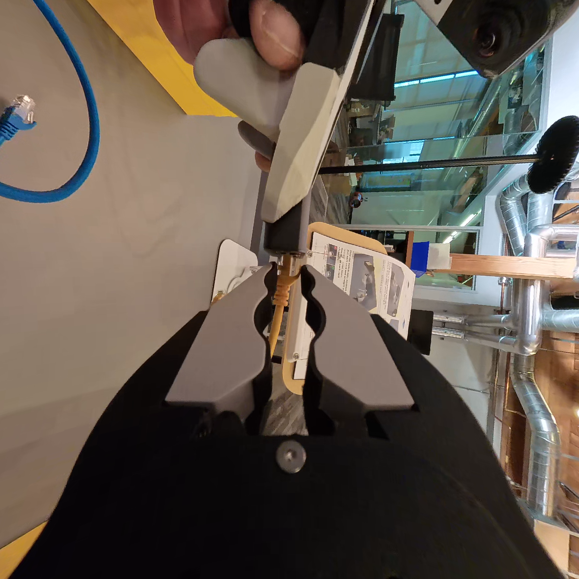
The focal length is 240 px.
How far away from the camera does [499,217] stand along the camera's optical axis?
3513 mm

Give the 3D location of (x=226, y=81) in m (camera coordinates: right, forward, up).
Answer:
(-0.025, 0.095, 0.082)

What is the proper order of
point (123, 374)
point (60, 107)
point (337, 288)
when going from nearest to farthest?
1. point (337, 288)
2. point (60, 107)
3. point (123, 374)

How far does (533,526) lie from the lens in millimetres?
2300

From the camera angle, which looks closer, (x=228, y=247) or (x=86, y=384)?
(x=86, y=384)

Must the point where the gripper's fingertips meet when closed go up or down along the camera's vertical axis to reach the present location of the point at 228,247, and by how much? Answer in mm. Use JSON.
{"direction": "up", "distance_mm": 73}

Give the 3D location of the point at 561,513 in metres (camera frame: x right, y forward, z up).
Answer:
(2.767, 2.472, -2.282)

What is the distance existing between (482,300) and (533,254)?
3.902 ft

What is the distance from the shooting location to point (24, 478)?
23.2 cm

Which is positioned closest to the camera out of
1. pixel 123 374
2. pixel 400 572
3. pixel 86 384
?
pixel 400 572

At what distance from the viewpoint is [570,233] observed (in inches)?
94.24

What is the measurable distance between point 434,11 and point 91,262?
350mm

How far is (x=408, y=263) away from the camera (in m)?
1.613

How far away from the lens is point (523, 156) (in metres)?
1.479

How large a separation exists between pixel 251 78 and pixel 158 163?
30.5 cm

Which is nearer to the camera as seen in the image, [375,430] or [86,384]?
[375,430]

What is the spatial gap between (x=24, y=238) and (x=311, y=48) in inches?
10.97

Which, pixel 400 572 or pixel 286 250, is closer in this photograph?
pixel 400 572

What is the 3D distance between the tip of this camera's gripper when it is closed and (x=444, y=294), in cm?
422.2

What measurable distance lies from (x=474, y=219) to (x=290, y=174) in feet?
16.657

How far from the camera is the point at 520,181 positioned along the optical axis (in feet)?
9.238

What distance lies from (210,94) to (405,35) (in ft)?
22.251

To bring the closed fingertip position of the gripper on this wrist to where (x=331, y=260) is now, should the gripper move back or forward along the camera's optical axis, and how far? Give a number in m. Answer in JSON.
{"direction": "forward", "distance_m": 0.344}

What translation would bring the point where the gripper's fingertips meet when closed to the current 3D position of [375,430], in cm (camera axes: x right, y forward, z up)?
(2.1, -9.2, -5.0)

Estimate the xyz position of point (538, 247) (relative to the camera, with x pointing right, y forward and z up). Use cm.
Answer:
(252.2, 245.8, 42.3)

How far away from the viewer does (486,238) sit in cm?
356.7

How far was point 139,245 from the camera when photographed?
321mm
